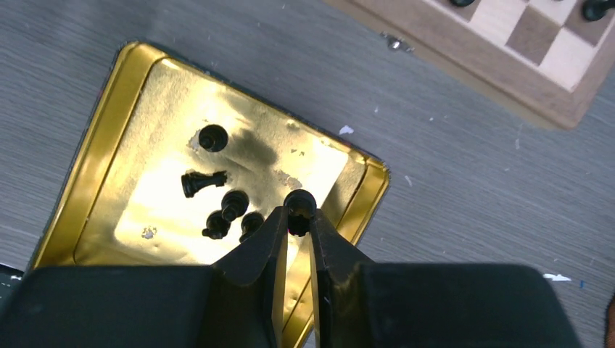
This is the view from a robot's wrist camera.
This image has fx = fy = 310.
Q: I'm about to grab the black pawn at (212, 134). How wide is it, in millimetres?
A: 20 mm.
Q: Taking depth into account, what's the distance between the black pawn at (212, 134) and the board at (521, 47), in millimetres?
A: 221 mm.
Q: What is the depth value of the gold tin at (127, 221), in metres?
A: 0.23 m.
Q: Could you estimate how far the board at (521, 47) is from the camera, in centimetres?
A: 21 cm.
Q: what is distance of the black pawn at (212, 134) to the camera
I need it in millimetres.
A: 216 mm.
